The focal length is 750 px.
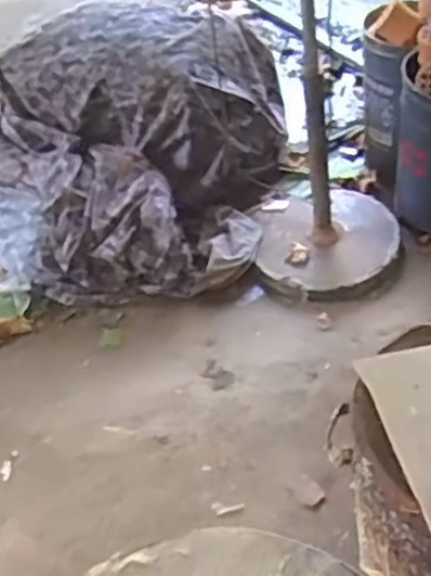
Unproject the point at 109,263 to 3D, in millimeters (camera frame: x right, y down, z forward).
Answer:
(-286, -70, 2058)

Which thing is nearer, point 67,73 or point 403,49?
point 403,49

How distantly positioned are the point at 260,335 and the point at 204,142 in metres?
0.611

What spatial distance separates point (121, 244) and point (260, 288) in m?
0.392

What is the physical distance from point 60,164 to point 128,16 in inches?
19.63

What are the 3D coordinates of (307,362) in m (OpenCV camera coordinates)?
(0.233, 0.188, 1.896)

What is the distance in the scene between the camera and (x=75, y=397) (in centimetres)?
191.3

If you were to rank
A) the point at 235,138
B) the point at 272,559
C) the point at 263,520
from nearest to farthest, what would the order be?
1. the point at 272,559
2. the point at 263,520
3. the point at 235,138

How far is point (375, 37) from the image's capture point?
2.001 m

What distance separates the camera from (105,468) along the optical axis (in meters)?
1.748

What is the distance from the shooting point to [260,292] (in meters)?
2.042

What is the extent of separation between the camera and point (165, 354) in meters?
1.964

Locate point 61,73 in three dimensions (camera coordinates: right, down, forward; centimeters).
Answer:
(-46.6, -65.1, 226.2)

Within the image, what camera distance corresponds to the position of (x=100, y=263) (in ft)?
6.827

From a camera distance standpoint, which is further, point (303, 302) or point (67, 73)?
point (67, 73)

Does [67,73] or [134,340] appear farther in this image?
[67,73]

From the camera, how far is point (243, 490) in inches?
65.51

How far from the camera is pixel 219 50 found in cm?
225.8

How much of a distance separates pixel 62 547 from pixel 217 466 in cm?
36.0

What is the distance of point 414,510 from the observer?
1019mm

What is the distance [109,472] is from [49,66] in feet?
4.103

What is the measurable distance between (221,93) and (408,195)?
2.088 feet

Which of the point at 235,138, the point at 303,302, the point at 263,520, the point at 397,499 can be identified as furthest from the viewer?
the point at 235,138
